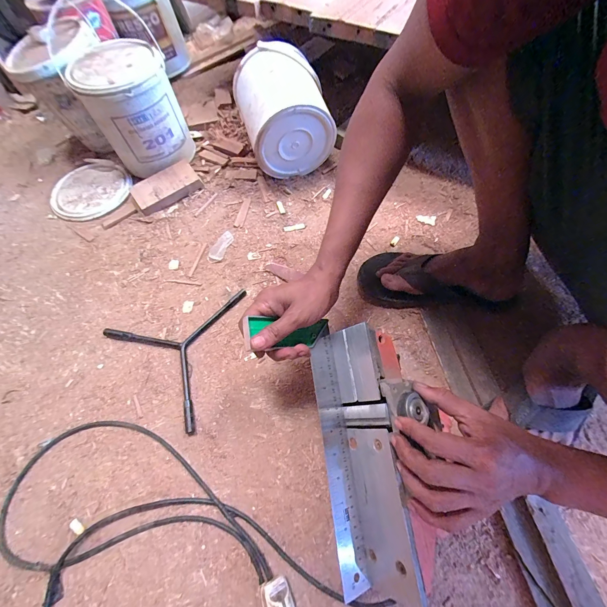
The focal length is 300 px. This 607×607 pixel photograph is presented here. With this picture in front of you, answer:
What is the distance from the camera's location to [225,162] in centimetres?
73.9

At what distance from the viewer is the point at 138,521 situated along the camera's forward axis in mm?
407

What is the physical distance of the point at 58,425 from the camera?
46.9 cm

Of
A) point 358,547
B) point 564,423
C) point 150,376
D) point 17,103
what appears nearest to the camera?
point 358,547

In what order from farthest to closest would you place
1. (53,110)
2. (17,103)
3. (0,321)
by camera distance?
(17,103), (53,110), (0,321)

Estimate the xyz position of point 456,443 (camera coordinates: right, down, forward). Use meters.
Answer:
(0.136, 0.125, 0.267)

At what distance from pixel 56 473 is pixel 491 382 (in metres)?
0.662

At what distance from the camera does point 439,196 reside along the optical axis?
0.682 meters

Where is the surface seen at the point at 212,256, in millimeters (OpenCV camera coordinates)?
(-185, -96, 608)

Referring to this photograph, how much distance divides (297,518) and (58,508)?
335mm

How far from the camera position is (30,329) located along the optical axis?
0.551 metres

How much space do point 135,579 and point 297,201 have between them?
68.4 cm

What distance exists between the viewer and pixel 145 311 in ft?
1.840

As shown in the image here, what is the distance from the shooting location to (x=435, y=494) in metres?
0.269

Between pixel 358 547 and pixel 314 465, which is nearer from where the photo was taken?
pixel 358 547

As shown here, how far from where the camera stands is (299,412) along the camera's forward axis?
46.5 centimetres

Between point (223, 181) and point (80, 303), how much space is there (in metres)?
0.401

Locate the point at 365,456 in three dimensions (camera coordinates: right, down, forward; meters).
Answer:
(0.072, 0.180, 0.351)

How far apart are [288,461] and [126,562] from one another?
0.783 ft

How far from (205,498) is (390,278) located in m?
0.432

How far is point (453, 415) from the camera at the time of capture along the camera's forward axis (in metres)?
0.311

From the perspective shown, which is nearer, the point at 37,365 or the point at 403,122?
the point at 403,122
